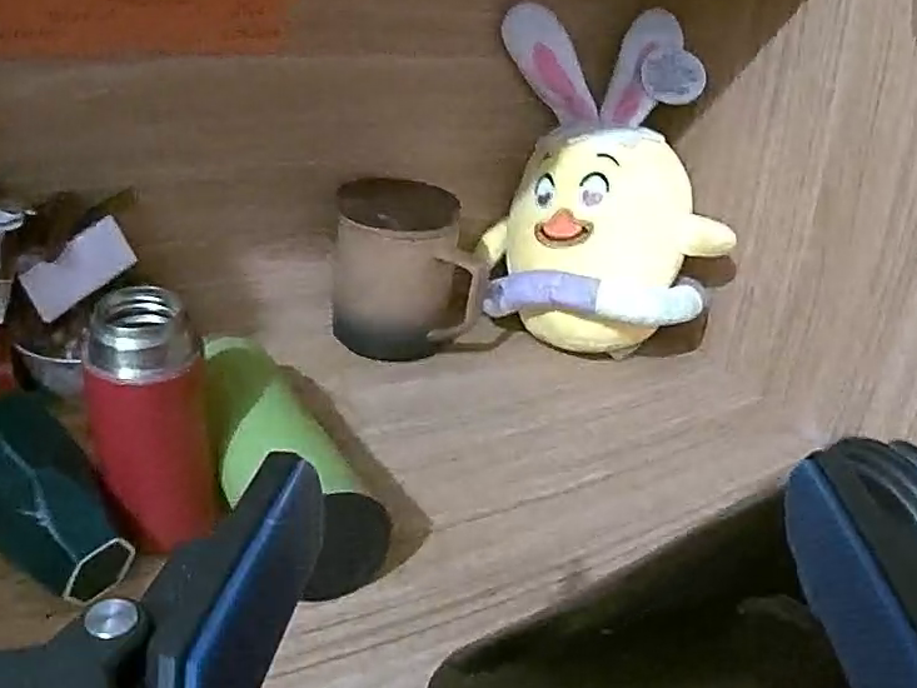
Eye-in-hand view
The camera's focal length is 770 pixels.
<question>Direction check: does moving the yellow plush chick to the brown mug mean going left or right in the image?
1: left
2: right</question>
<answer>1</answer>
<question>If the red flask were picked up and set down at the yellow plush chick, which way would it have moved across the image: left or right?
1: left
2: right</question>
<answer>2</answer>
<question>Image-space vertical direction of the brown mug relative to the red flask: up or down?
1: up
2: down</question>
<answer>1</answer>
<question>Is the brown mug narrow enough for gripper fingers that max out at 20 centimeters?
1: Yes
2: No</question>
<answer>1</answer>
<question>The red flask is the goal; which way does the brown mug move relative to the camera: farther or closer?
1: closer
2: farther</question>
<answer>1</answer>
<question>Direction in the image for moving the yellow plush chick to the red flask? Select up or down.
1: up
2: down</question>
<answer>2</answer>
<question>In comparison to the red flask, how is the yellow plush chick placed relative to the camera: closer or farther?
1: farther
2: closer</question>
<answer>1</answer>
